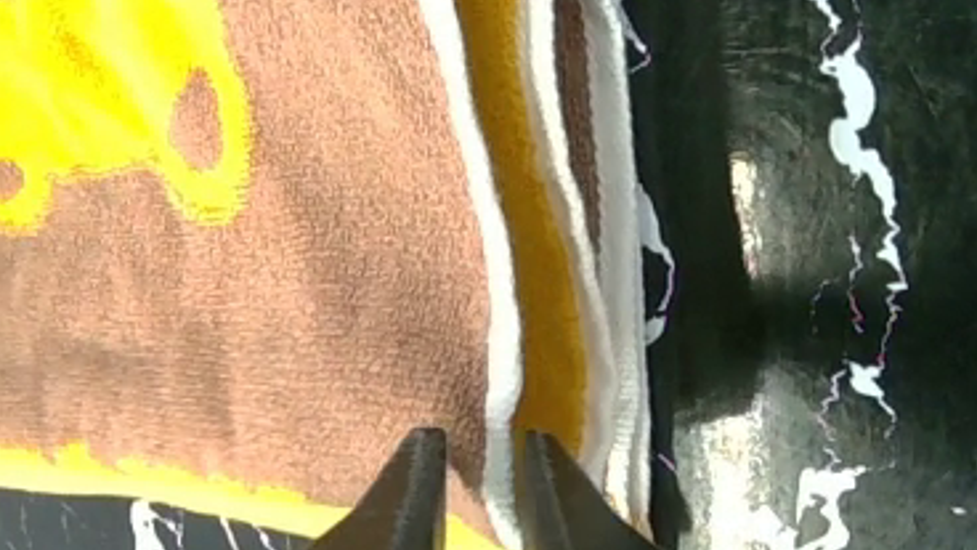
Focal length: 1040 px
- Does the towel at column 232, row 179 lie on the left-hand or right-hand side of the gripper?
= left
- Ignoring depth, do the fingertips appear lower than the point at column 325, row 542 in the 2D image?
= no
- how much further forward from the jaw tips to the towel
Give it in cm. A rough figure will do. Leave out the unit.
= 7
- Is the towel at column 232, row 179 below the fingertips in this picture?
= no
